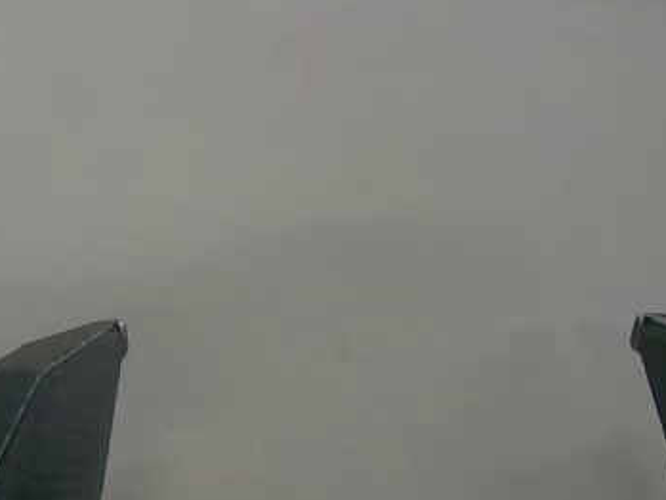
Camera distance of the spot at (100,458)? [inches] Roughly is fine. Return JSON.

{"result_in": 3}

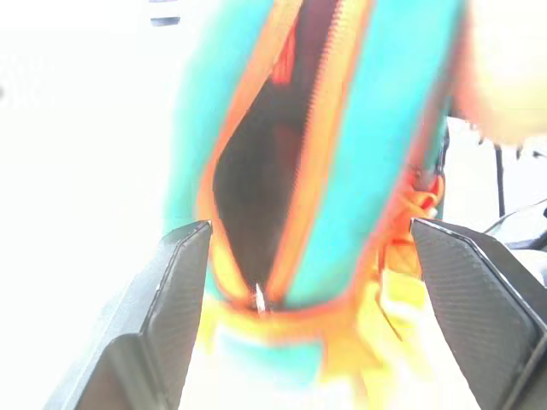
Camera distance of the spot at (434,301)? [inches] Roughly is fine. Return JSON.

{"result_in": 4}

